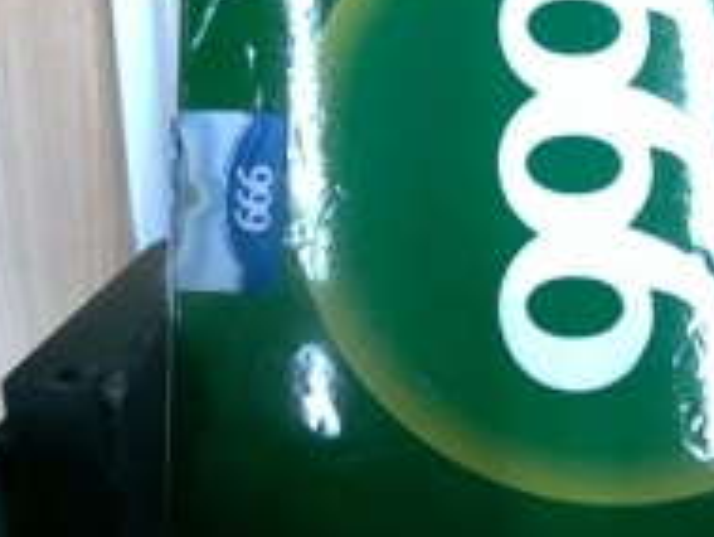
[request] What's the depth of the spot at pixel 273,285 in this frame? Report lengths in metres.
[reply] Approximately 0.077 m.
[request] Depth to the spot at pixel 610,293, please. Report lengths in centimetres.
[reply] Approximately 7.2 cm.
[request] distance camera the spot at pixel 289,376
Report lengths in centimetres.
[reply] Approximately 7.7 cm.
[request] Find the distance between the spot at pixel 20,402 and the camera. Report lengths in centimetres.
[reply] Approximately 7.0 cm.
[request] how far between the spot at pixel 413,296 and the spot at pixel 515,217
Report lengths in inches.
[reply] Approximately 0.5 in.
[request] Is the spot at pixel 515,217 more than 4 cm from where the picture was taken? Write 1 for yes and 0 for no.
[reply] 1
